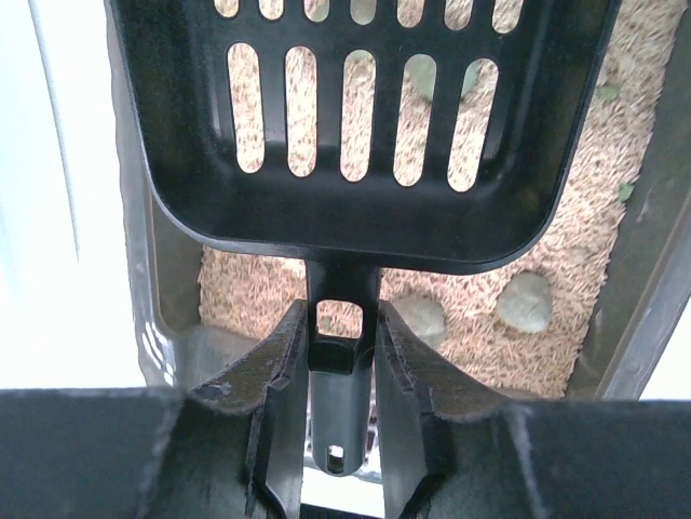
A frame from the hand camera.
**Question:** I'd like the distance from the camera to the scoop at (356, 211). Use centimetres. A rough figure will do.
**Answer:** It's 12 cm away.

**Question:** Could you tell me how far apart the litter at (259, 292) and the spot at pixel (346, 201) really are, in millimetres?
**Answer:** Roughly 155 mm.

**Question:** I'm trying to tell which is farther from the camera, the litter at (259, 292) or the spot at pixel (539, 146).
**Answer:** the litter at (259, 292)

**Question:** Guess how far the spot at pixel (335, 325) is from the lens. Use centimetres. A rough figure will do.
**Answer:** 26 cm, roughly.

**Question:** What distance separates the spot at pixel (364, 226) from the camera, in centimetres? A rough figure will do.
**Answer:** Somewhere near 12 cm.

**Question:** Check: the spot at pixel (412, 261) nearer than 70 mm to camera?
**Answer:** No

